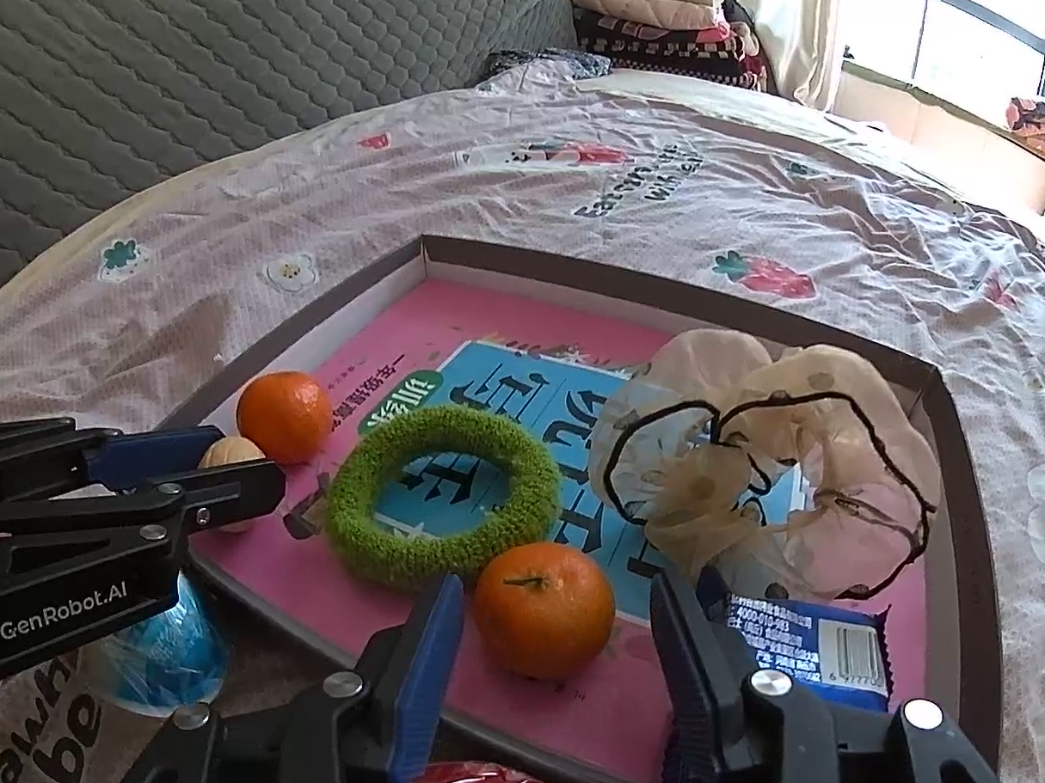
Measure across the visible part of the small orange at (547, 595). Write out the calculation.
Actual size ≈ 3.7 cm
Endpoints: (527, 678), (560, 543)
Size in the image = sqrt((560 - 527)^2 + (678 - 543)^2) = 139 px
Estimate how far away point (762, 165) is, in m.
0.520
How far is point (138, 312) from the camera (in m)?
0.277
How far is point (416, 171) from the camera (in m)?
0.430
